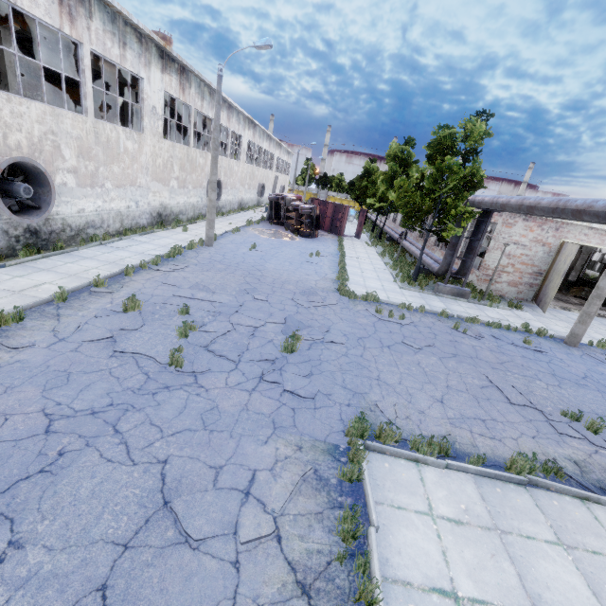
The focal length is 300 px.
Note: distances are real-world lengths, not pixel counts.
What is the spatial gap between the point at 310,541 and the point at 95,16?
19.3m

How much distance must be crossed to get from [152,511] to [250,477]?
1376 millimetres

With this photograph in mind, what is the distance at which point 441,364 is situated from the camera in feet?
30.8

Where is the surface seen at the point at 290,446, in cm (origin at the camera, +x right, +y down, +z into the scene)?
(-23, 258, 545)

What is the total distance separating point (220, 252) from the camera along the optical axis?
17141mm

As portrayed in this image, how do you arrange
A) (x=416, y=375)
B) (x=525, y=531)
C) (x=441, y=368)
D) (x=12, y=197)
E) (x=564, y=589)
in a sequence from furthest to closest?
(x=12, y=197), (x=441, y=368), (x=416, y=375), (x=525, y=531), (x=564, y=589)

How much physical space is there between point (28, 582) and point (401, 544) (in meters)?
4.41

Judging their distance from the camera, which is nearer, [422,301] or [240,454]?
[240,454]

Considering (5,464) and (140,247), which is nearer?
(5,464)

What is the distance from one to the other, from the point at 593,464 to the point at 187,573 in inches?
310

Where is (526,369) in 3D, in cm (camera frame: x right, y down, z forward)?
(745, 222, 1009)

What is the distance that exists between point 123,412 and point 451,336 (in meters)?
10.8

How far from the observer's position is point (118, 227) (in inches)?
649

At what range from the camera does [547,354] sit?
1164 centimetres

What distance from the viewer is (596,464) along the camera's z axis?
6293mm

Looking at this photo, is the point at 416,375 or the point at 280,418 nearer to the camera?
the point at 280,418

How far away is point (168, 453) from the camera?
490 cm

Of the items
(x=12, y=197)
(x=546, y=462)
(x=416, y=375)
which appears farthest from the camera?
(x=12, y=197)

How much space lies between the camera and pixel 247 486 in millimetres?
4617

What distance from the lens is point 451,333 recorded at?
11875 mm

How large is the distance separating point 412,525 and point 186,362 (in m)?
5.43

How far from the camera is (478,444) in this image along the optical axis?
636 cm

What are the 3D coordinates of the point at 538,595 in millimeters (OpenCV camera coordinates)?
(3061, 3800, 3941)
